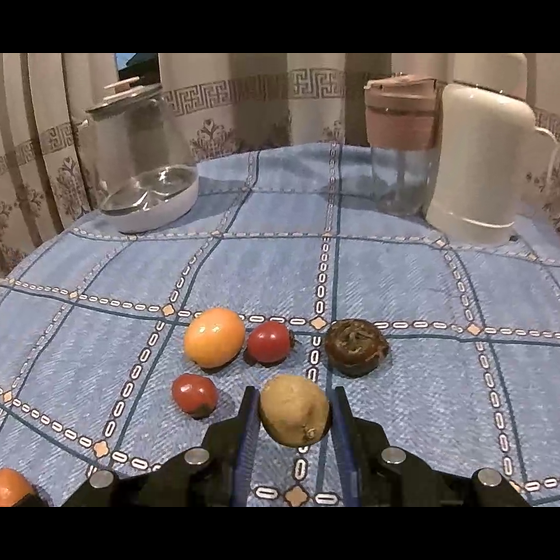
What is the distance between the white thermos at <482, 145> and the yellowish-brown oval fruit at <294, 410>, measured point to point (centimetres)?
32.5

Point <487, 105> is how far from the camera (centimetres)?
23.8

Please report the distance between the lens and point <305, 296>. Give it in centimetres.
25.9

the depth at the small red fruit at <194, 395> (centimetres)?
17.1

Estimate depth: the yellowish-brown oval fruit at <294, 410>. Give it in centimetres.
10.1

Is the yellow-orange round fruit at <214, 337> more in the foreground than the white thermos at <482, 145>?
yes

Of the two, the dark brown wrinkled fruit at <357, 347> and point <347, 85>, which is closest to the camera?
dark brown wrinkled fruit at <357, 347>

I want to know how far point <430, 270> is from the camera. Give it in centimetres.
27.5

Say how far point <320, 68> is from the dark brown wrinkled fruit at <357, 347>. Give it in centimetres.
41.1

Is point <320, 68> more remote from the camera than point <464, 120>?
yes

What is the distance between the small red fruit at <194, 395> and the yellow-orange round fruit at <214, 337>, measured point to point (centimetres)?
4.2

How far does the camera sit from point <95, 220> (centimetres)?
43.9

